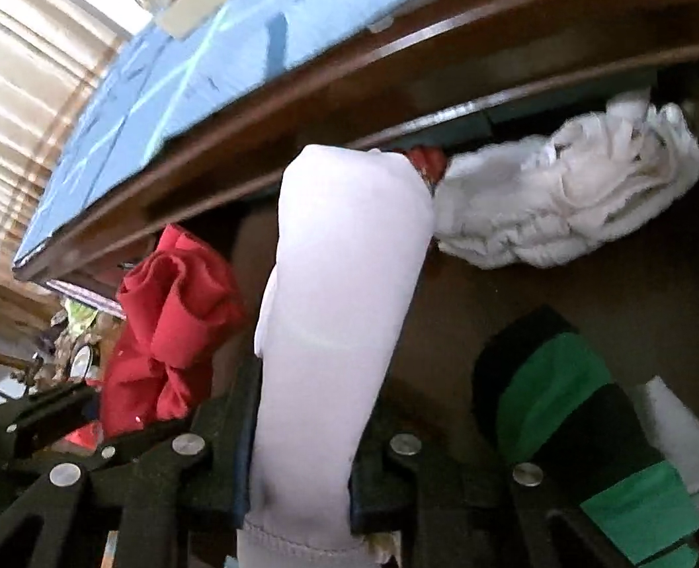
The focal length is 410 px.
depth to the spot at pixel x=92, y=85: 1.09 m.
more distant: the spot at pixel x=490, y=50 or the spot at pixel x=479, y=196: The spot at pixel x=479, y=196.
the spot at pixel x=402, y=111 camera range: 0.16 m.
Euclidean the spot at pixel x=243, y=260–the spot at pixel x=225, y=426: 0.31 m.
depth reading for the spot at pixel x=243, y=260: 0.39 m.
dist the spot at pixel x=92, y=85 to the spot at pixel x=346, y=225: 1.49 m.
